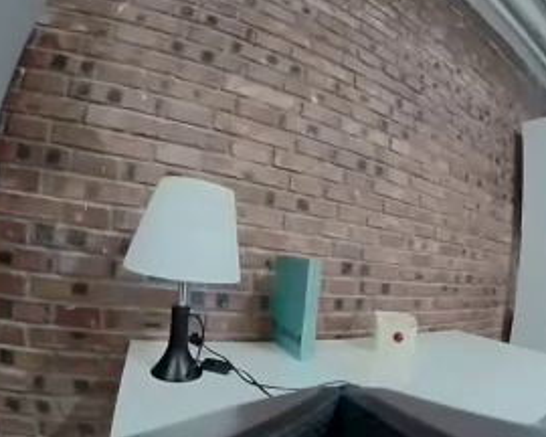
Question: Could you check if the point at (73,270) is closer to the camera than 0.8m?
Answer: yes

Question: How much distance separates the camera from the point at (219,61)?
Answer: That's 0.768m.

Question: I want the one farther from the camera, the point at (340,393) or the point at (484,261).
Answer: The point at (484,261).

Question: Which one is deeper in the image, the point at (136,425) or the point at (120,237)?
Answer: The point at (120,237) is the more distant one.

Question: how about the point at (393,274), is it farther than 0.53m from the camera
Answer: yes

